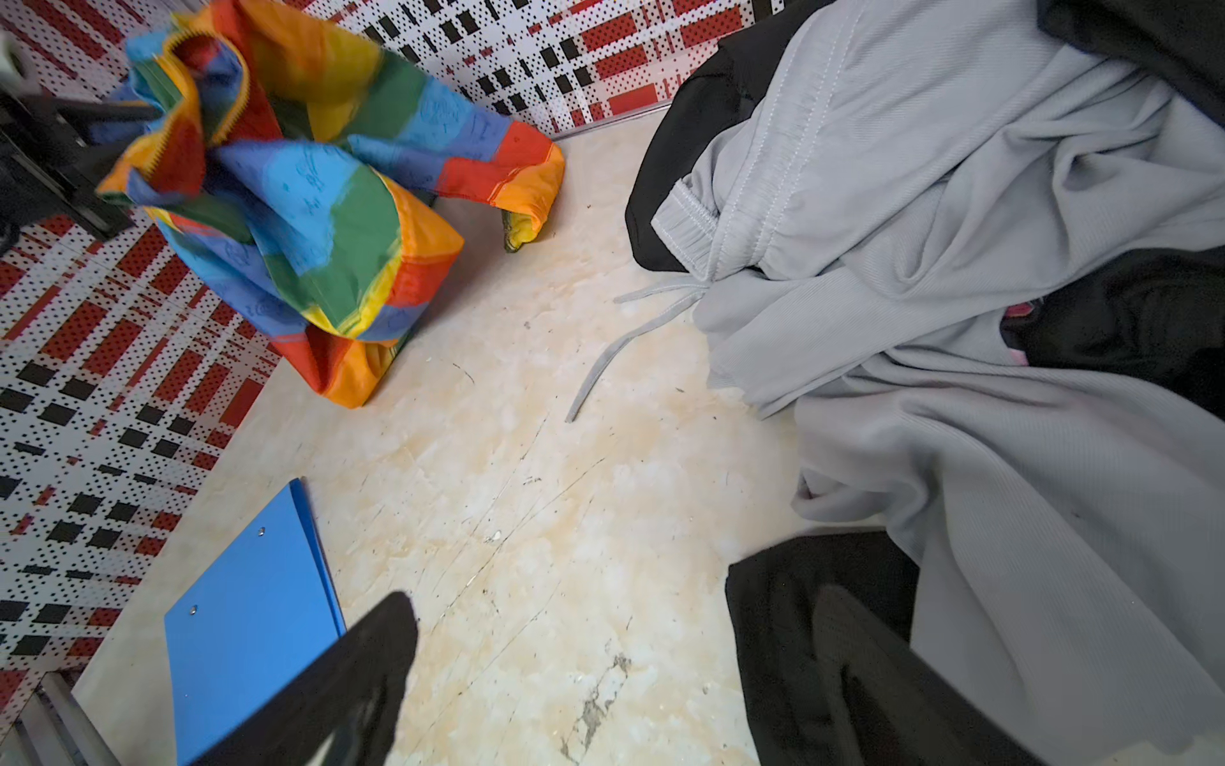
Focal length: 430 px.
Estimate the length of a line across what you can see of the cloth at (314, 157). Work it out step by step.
True size ≈ 25.9 cm
Endpoints: (203, 280), (404, 60)
Apparent size = √((404 - 203)² + (280 - 60)²) = 298 px
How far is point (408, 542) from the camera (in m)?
0.353
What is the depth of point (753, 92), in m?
0.309
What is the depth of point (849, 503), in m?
0.207
